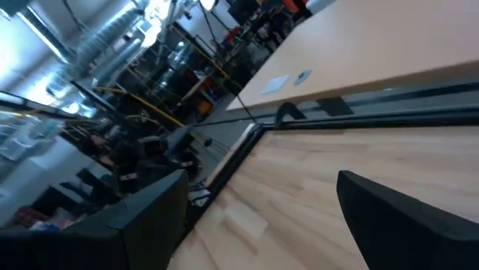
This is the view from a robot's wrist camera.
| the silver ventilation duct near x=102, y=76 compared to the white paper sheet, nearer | white paper sheet |
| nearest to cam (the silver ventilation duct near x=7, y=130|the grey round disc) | grey round disc |
